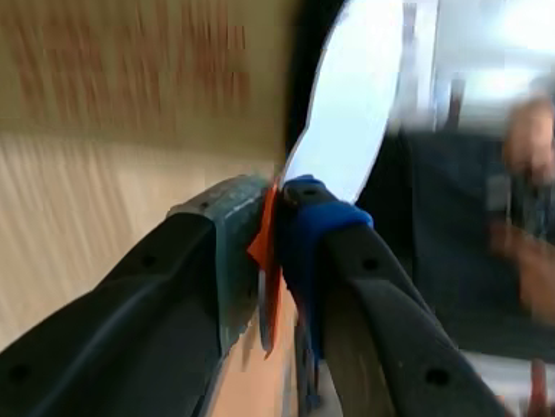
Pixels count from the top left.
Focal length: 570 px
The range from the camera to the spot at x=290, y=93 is 14.1 cm.
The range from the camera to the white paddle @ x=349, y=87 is 15.0 cm.
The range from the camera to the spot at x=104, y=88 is 15.7 cm.
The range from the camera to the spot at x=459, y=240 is 100.0 cm.
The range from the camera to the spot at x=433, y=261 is 100.4 cm.
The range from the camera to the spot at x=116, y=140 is 16.8 cm.
